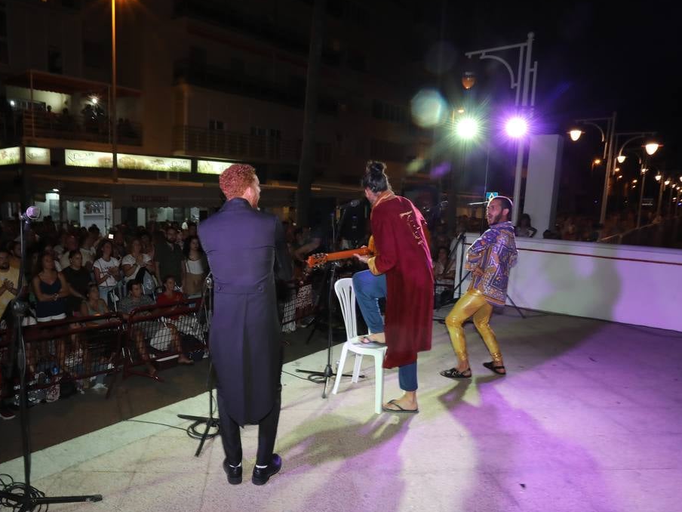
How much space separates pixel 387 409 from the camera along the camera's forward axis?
4681 millimetres

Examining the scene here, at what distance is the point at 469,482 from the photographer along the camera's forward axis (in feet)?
11.6

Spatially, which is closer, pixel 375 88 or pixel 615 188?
pixel 375 88

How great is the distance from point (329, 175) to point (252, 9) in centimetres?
1012

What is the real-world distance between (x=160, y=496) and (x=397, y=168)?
1437 inches

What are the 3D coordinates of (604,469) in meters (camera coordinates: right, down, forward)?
(1.84, 1.51, 3.85)

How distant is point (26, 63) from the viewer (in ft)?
62.1

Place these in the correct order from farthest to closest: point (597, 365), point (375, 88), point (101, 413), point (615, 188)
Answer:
point (615, 188)
point (375, 88)
point (597, 365)
point (101, 413)

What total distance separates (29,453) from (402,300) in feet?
9.69

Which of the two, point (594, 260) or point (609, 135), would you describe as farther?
point (609, 135)

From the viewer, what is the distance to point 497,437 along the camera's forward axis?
4261mm

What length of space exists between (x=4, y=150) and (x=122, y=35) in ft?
24.0

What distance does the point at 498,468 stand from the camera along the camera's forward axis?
3769 mm

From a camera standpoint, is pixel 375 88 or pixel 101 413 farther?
pixel 375 88

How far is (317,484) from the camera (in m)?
3.41

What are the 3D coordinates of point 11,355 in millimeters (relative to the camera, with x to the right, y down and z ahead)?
(-2359, 711, 3453)

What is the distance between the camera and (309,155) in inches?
558

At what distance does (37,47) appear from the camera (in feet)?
62.7

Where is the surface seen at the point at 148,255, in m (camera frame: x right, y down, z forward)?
(-3.46, -0.01, 9.00)

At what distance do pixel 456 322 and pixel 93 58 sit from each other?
72.4 ft

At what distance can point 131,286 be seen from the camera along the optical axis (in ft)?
21.7

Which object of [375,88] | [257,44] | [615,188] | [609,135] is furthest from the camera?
[615,188]

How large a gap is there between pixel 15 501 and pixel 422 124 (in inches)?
1585
